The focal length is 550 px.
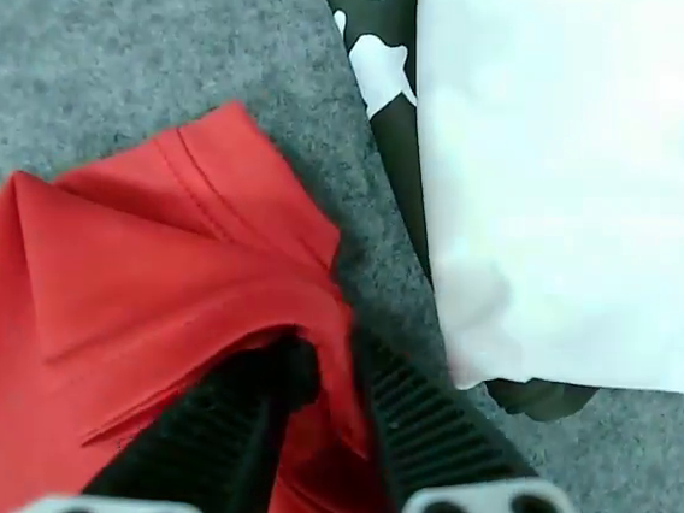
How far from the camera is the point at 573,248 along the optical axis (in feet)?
0.48

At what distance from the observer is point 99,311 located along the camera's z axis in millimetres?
132

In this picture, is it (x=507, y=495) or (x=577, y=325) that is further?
(x=577, y=325)

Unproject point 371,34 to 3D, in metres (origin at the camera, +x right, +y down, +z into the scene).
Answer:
(0.009, -0.067, 0.165)

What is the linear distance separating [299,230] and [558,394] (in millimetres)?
87

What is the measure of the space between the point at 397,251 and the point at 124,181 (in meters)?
0.09

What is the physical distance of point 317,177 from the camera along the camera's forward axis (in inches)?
7.16

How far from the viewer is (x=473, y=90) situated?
0.15m

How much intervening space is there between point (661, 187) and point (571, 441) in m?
0.10

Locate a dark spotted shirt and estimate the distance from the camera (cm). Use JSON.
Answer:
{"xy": [382, 39], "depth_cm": 16.4}

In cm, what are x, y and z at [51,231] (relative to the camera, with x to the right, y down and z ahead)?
(-7.2, -0.6, 13.6)

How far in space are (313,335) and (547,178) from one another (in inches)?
3.02

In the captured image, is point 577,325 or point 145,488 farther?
point 577,325

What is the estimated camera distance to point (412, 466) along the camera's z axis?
0.284ft

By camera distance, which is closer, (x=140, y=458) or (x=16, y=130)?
(x=140, y=458)

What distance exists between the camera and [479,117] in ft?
0.49

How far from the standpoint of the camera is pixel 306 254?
6.06 inches

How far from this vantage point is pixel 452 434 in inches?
3.69
